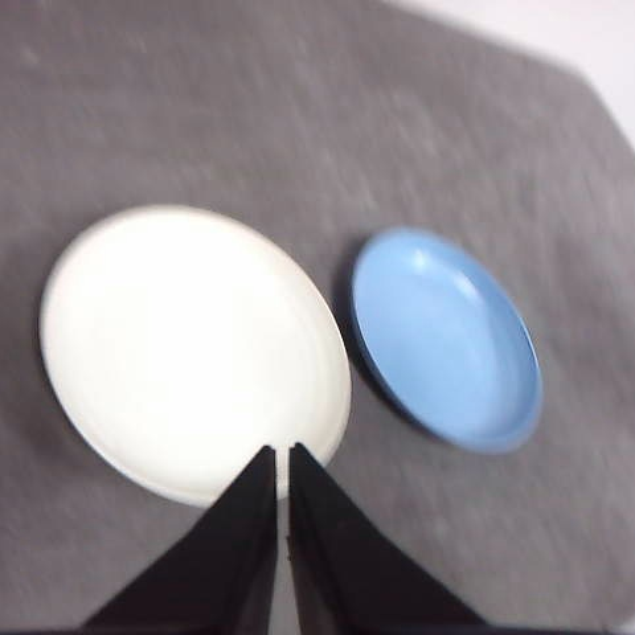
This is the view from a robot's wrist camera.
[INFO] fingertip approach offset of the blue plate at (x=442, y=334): 0.383 m
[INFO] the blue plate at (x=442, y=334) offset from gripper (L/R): Right: 0.138 m
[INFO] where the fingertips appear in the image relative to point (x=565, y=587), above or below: Above
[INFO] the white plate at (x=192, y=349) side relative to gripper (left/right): Left
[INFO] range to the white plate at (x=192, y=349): 0.386 m
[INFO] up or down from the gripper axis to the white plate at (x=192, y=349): Down
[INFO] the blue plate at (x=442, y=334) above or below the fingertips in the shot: Above
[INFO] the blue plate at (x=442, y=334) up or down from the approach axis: Down
